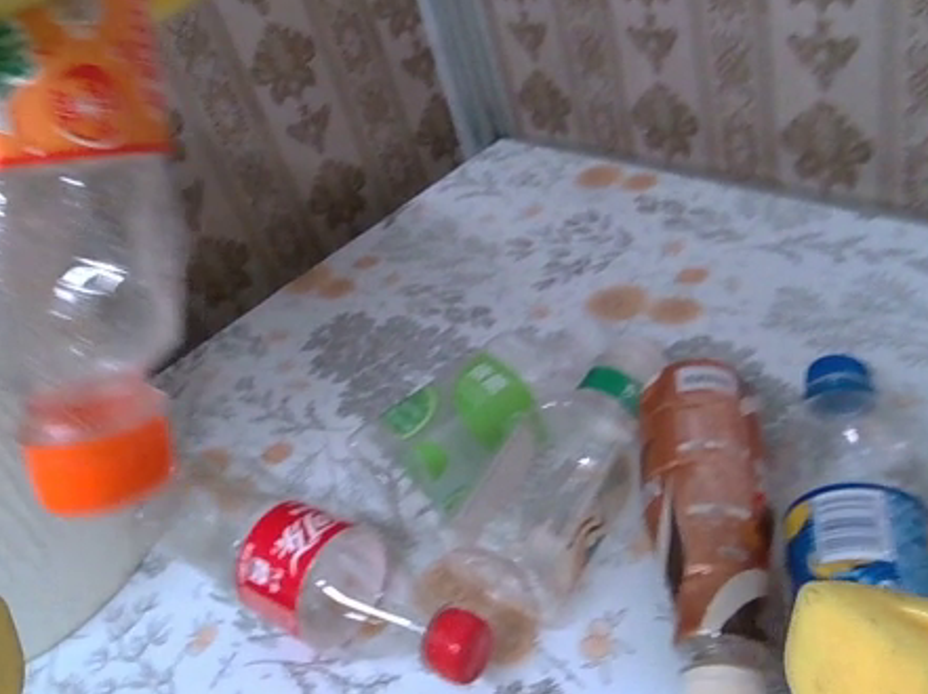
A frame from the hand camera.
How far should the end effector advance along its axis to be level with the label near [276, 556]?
About 24.0 cm.
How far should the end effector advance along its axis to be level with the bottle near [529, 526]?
About 23.7 cm.
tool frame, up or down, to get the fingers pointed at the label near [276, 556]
Down.
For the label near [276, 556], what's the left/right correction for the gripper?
Left: 5.5 cm.
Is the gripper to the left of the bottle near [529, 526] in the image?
Yes.
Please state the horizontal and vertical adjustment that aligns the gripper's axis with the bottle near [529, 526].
Right: 6.4 cm, down: 18.1 cm.
